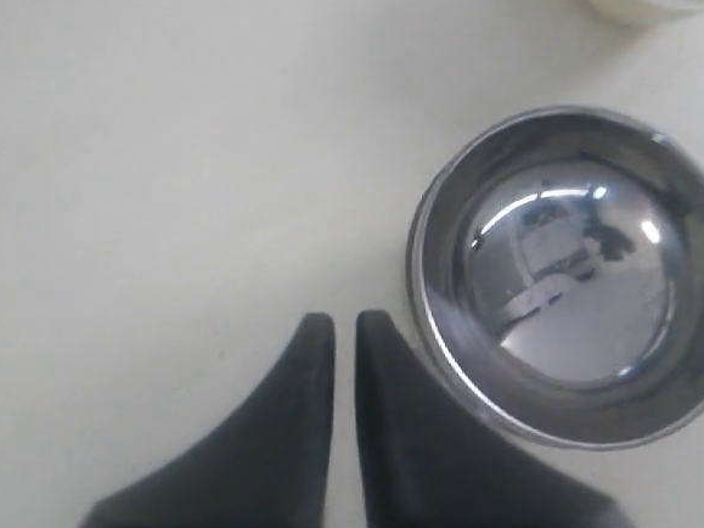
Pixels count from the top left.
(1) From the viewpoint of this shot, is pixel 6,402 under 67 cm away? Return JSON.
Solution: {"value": true}
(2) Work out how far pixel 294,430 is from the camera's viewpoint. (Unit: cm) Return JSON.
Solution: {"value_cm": 7.9}
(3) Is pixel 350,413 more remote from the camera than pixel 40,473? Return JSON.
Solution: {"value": false}
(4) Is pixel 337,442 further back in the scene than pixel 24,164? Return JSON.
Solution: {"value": false}
